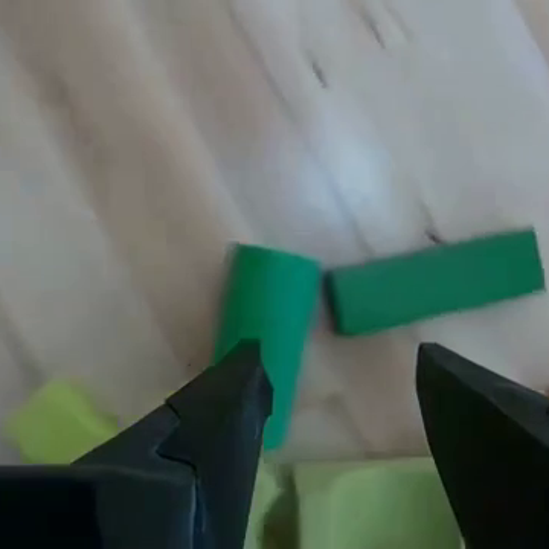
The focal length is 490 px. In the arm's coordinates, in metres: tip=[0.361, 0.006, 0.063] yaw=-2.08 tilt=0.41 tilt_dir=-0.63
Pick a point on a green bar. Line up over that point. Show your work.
Green bar: pixel (398, 290)
Where the gripper would land: (318, 335)
Gap right in the picture ≈ 0.027 m
Gap up in the picture ≈ 0.016 m
Picture right, in the arm's axes = (cos(yaw), sin(yaw)) = (cos(-2.08), sin(-2.08)) = (-0.487, -0.873)
Picture up, in the arm's axes = (-sin(yaw), cos(yaw)) = (0.873, -0.487)
Move = gap right × picture right + gap up × picture up = 0.027 × (-0.487, -0.873) + 0.016 × (0.873, -0.487) = (0.001, -0.031) m
Target = tip + move = (0.361, 0.006) + (0.001, -0.031) = (0.362, -0.025) m
Distance to move = √(0.001² + (-0.031)²) = 0.031 m
Lined up before moving (within 0.02 m)? 0.031 ≥ 0.02, so no
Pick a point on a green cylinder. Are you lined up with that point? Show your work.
Green cylinder: pixel (273, 281)
Where the gripper would land: (318, 335)
Gap right in the picture ≈ -0.016 m
Gap up in the picture ≈ 0.019 m
Picture right, in the arm's axes = (cos(yaw), sin(yaw)) = (cos(-2.08), sin(-2.08)) = (-0.487, -0.873)
Picture up, in the arm's axes = (-sin(yaw), cos(yaw)) = (0.873, -0.487)
Move = gap right × picture right + gap up × picture up = -0.016 × (-0.487, -0.873) + 0.019 × (0.873, -0.487) = (0.024, 0.005) m
Target = tip + move = (0.361, 0.006) + (0.024, 0.005) = (0.385, 0.011) m
Distance to move = √(0.024² + 0.005²) = 0.025 m
Lined up (within 0.02 m)? 0.025 ≥ 0.02, so no
